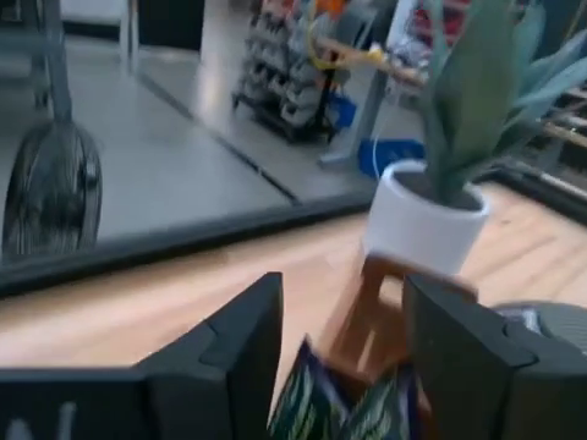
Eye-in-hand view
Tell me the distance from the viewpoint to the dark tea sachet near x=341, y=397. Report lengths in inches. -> Somewhere near 5.9 inches.
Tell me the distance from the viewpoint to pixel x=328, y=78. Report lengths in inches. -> Somewhere near 114.4 inches.
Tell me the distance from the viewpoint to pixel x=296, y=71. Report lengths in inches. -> Somewhere near 109.0 inches.
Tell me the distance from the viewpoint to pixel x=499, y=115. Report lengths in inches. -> Somewhere near 10.0 inches.
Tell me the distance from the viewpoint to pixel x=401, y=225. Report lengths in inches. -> Somewhere near 12.4 inches.
